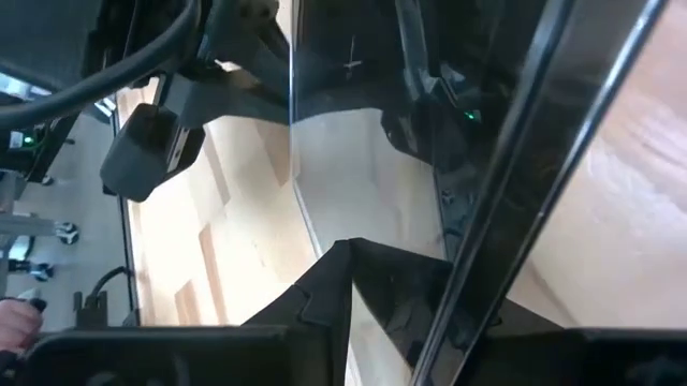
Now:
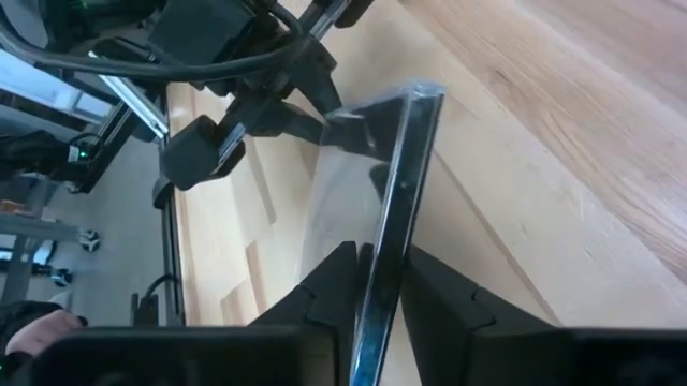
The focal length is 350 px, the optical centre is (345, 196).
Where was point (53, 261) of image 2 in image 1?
[32, 256]
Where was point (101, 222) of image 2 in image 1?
[77, 213]
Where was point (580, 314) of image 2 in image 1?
[588, 297]
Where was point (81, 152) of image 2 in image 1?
[25, 138]
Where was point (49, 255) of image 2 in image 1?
[28, 251]
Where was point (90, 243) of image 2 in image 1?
[68, 236]
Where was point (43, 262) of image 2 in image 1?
[21, 257]
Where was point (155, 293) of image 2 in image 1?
[103, 289]
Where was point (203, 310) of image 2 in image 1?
[157, 304]
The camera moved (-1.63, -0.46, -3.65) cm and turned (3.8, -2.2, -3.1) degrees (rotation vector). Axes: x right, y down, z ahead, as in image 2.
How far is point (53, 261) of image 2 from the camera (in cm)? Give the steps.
Match in image 1: (32, 256)
Lens distortion: small
With the camera's turn undone = (32, 256) rotated by (-3.8, 2.2, 3.1) degrees = (49, 261)
Parallax in x = 49 - 53 = -4 px, too small to triangulate
Depth by eye ≈ 298.6 cm
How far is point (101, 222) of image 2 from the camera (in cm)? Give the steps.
Match in image 1: (77, 213)
Lens distortion: small
With the camera's turn undone = (77, 213) rotated by (-3.8, 2.2, 3.1) degrees = (96, 222)
Parallax in x = 96 - 101 = -5 px, too small to triangulate
Depth by eye ≈ 282.9 cm
